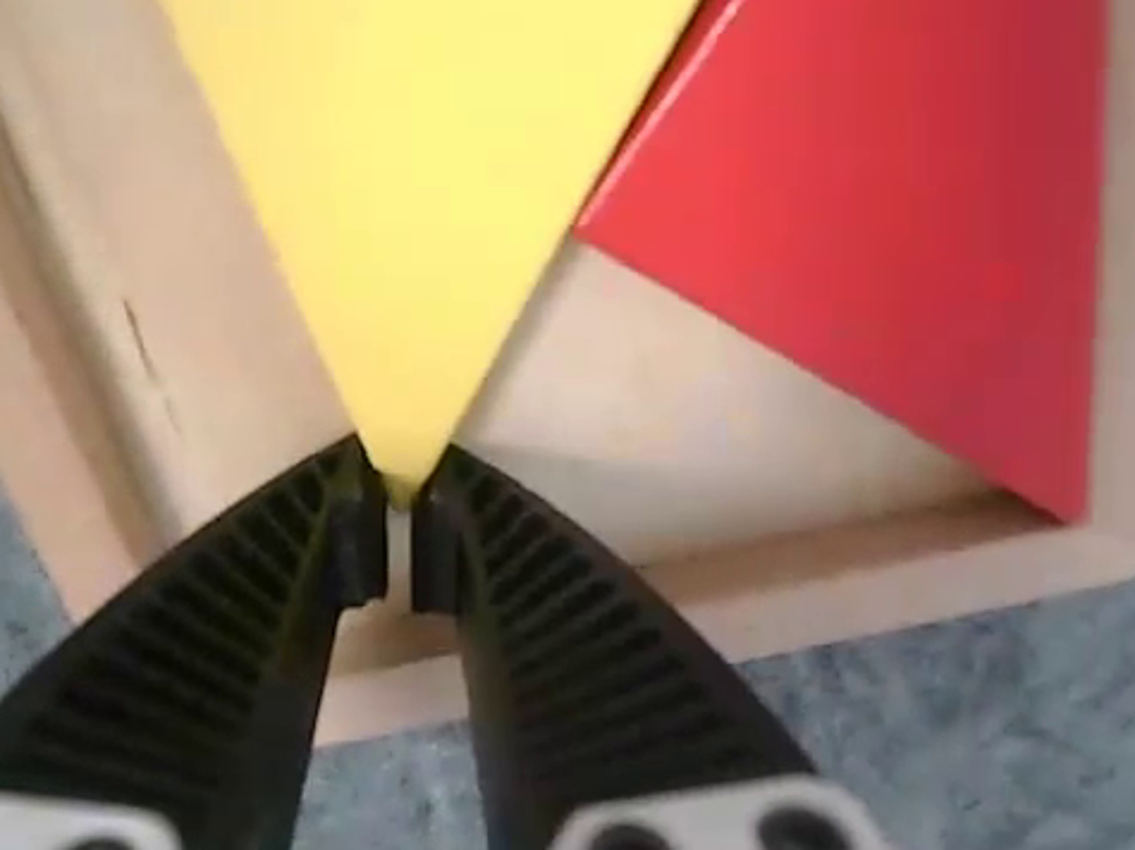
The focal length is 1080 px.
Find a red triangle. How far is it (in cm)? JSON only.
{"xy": [904, 158], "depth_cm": 11.0}
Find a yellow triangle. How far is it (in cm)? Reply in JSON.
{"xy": [450, 41], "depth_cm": 10.3}
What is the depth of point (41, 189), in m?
0.11
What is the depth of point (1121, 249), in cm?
11.5
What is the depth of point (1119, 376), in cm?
12.0
